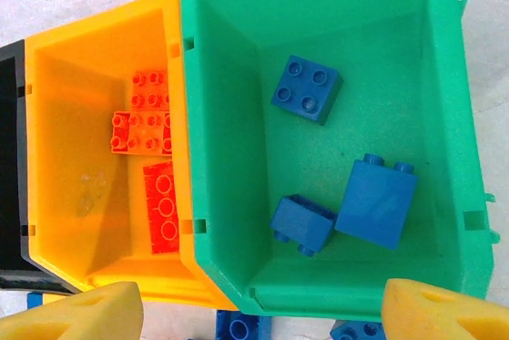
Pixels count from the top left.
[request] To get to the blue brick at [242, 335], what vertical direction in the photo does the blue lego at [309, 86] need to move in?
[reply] down
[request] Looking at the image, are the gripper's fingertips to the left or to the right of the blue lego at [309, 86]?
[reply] left
